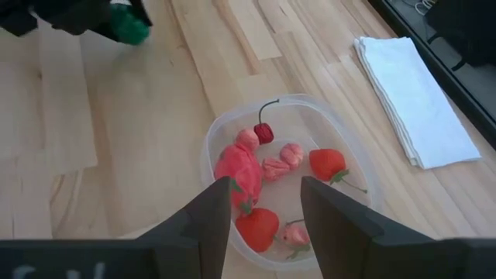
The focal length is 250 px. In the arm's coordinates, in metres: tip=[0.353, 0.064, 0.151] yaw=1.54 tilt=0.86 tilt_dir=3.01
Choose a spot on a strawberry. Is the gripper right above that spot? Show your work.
Strawberry: at (257, 225)
Going straight down, the gripper lands at: (238, 232)
Offset right in the picture: about 0.017 m
Offset up in the picture: about 0.006 m
Picture right, in the arm's axes = (cos(yaw), sin(yaw)) = (cos(1.54), sin(1.54)) = (0.031, 1.000)
Picture up, in the arm's axes = (-sin(yaw), cos(yaw)) = (-1.000, 0.031)
Move = offset right * picture right + offset up * picture up = 0.017 * (0.031, 1.000) + 0.006 * (-1.000, 0.031) = (-0.005, 0.017) m
New position = tip + move = (0.353, 0.064) + (-0.005, 0.017) = (0.348, 0.081) m
Distance to move = sqrt((-0.005)^2 + 0.017^2) = 0.018 m
Lined up (within 0.02 m)? 0.018 < 0.02, so yes
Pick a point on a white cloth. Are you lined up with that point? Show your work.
White cloth: at (435, 139)
Going straight down, the gripper lands at: (238, 232)
Offset right in the picture: about 0.279 m
Offset up in the picture: about 0.135 m
Picture right, in the arm's axes = (cos(yaw), sin(yaw)) = (cos(1.54), sin(1.54)) = (0.031, 1.000)
Picture up, in the arm's axes = (-sin(yaw), cos(yaw)) = (-1.000, 0.031)
Move = offset right * picture right + offset up * picture up = 0.279 * (0.031, 1.000) + 0.135 * (-1.000, 0.031) = (-0.126, 0.283) m
New position = tip + move = (0.353, 0.064) + (-0.126, 0.283) = (0.227, 0.347) m
Distance to move = sqrt((-0.126)^2 + 0.283^2) = 0.310 m
Lined up (within 0.02 m)? 0.310 >= 0.02, so no
